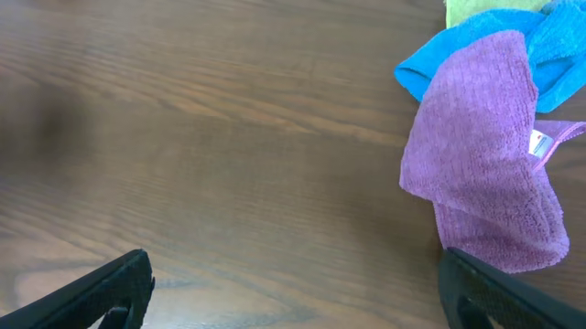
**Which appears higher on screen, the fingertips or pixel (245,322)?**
The fingertips

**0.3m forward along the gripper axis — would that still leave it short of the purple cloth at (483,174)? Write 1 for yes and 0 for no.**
0

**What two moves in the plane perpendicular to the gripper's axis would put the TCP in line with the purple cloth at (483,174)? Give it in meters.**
Right: 0.171m and down: 0.047m

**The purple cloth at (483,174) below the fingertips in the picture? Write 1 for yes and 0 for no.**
0

